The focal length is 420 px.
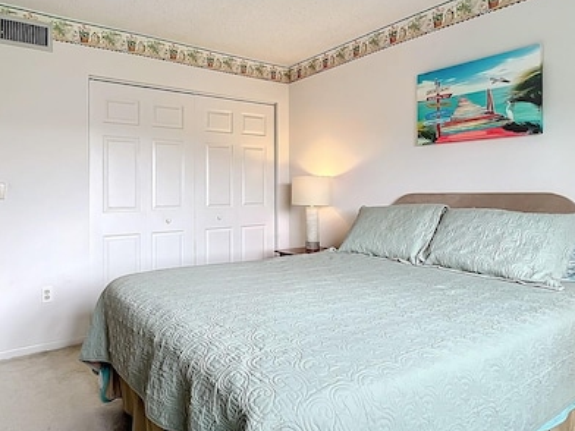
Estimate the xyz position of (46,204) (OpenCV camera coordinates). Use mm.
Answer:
(-1760, -82, 2914)

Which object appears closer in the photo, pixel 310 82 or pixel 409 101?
pixel 409 101

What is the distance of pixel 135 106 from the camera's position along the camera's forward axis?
10.9 feet

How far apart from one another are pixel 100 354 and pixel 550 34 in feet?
9.60

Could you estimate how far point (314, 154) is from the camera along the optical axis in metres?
4.01

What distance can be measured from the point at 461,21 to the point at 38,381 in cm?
353

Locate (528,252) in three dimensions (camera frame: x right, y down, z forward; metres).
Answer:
(1.12, 0.17, 2.13)

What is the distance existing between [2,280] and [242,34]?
2.55 meters

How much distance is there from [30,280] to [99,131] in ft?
3.99

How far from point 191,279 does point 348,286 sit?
73 cm

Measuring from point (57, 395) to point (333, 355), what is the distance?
6.52 feet

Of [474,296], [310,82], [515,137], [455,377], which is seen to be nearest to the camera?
[455,377]

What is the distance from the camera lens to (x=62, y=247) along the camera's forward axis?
3.01m

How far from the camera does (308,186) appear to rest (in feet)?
11.8

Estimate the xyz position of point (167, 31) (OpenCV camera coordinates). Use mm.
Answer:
(-954, -1457, 3198)

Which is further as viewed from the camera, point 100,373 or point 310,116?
point 310,116

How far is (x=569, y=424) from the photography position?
5.84 feet

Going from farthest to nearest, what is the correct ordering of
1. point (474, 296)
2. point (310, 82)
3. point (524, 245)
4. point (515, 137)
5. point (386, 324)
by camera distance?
point (310, 82)
point (515, 137)
point (524, 245)
point (474, 296)
point (386, 324)

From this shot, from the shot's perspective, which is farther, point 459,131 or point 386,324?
point 459,131

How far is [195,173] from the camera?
12.2ft

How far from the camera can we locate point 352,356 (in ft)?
3.79

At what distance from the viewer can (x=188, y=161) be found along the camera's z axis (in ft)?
12.0

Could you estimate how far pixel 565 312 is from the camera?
5.55 ft
